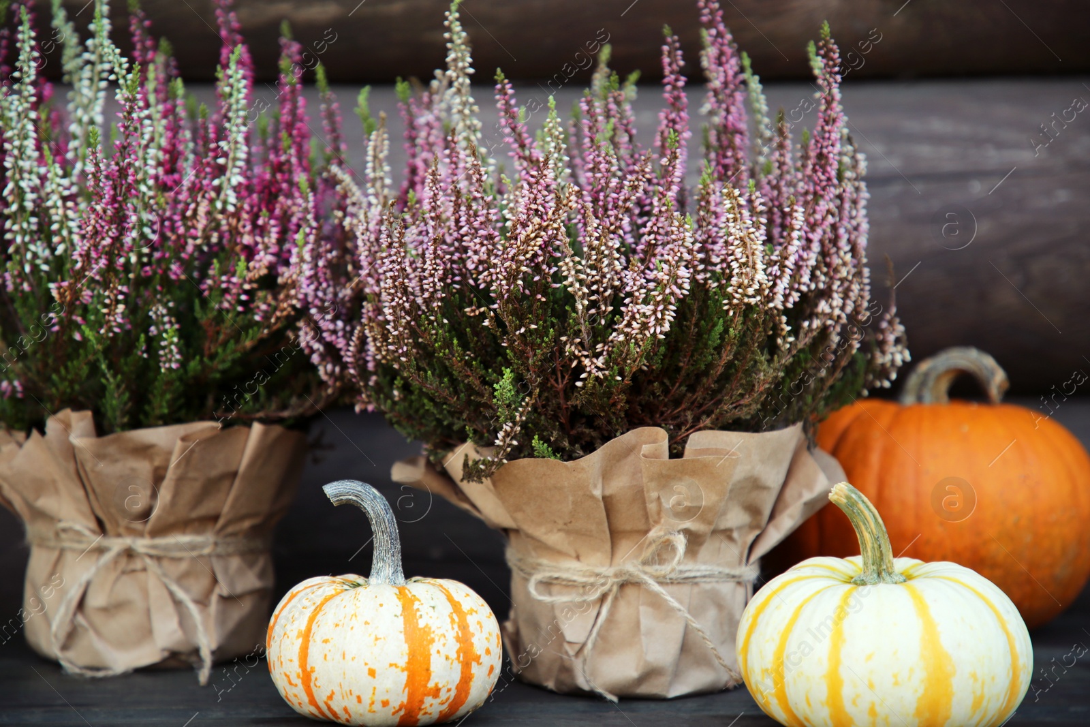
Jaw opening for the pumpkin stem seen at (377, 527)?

The real width of the pumpkin stem seen at (377, 527) is roughly 1.0 centimeters.

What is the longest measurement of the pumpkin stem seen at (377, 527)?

Measured end to end, the pumpkin stem seen at (377, 527) is approximately 4.8 centimeters.

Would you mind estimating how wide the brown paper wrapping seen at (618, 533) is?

The real width of the brown paper wrapping seen at (618, 533) is roughly 14.1 centimeters.

